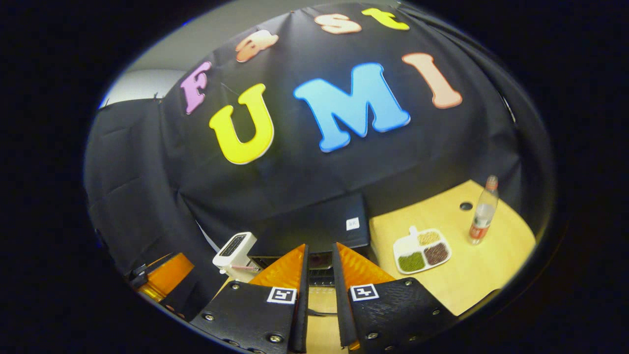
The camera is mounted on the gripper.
[INFO] sensor-to-point at column 420, row 110 distance (centimeters): 42.0
[INFO] camera depth of the point at column 391, row 217 (centimeters): 58.4
[INFO] Euclidean distance the point at column 420, row 110 to the point at column 370, row 249 (centimeters): 53.9
[INFO] the point at column 370, row 249/the point at column 313, row 162 farther from lens: point at column 313, row 162
[INFO] the point at column 227, row 165 camera depth (centimeters): 60.0
[INFO] camera range to the point at column 344, row 194 (centimeters): 60.3
[INFO] Euclidean distance the point at column 391, row 217 to the point at column 313, row 162 (centimeters): 40.5
